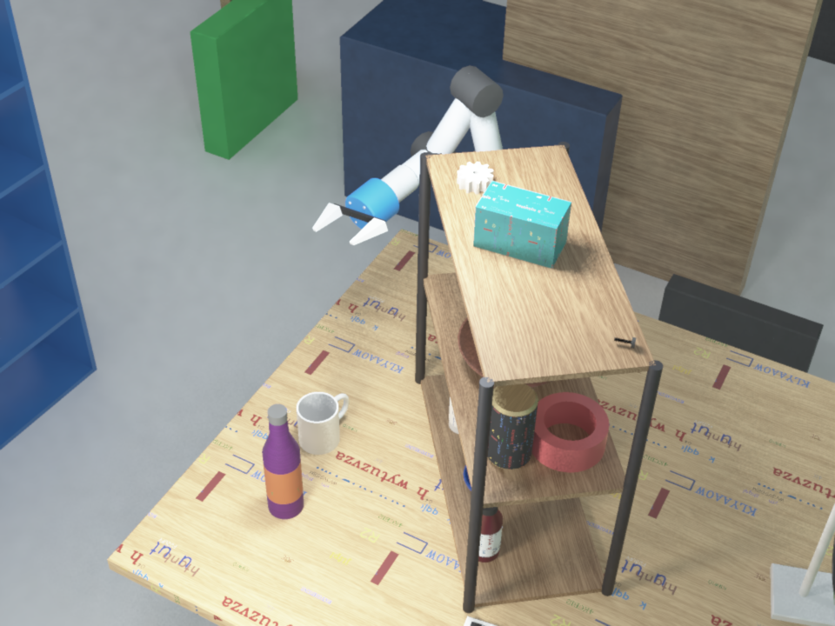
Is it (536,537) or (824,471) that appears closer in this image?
(536,537)

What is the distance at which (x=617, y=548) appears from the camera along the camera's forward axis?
5.843 ft

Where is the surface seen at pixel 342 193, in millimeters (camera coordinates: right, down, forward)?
(-253, -402, 4018)

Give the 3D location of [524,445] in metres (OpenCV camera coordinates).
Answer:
(0.152, 0.187, 1.685)

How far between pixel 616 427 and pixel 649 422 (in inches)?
21.18

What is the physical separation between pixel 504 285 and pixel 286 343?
75.52 inches

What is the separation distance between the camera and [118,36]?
186.93 inches

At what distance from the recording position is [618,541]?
1769 mm

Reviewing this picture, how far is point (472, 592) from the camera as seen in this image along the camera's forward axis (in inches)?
70.96

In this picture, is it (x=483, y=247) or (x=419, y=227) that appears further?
(x=419, y=227)

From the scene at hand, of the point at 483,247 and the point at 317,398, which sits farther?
the point at 317,398

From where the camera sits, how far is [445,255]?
2466 mm

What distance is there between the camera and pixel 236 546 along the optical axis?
75.73 inches

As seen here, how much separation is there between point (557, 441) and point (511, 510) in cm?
31.6

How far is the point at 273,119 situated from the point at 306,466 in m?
2.49

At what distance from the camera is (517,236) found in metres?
1.65

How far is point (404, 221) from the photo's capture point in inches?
154.09
